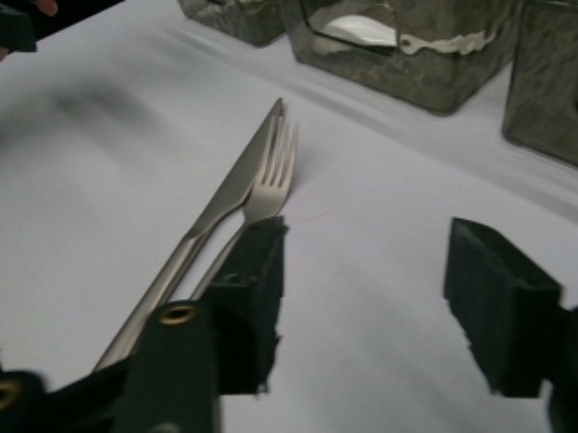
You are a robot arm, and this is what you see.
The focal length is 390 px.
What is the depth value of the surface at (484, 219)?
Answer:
about 17.7 cm
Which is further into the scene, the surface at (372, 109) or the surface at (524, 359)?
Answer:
the surface at (372, 109)
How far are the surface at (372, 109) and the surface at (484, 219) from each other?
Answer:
about 11.0 cm
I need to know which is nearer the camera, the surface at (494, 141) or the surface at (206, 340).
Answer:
the surface at (206, 340)
